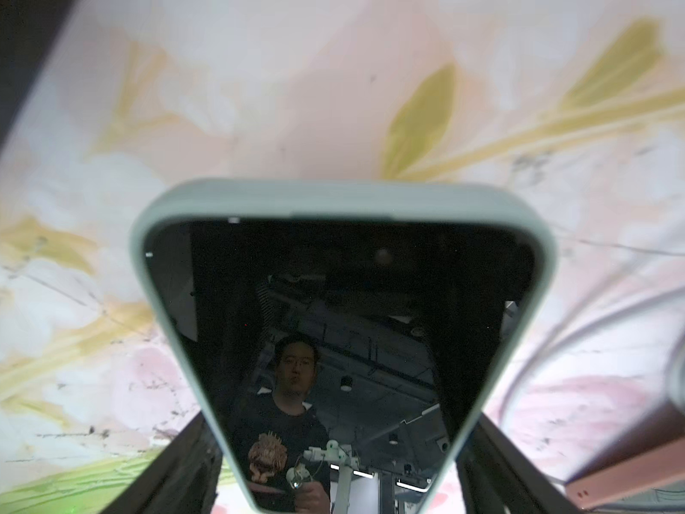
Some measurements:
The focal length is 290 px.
Looking at this photo, would you say point (219, 106) is nearer to the camera than point (30, 408)? yes
From where this photo was taken, how far away is point (594, 26) (cm)? ~6.1 centimetres
Point (449, 446) and point (628, 418): which one is nearer to the camera? point (449, 446)
Depth to point (427, 41), please. Report lengths in cm. ~6.1 centimetres
What's the distance to point (538, 110) from the camera position (cm)? ~6.9 centimetres
How far is it from point (449, 446) over to point (538, 110) (cm)? ~9.5 centimetres
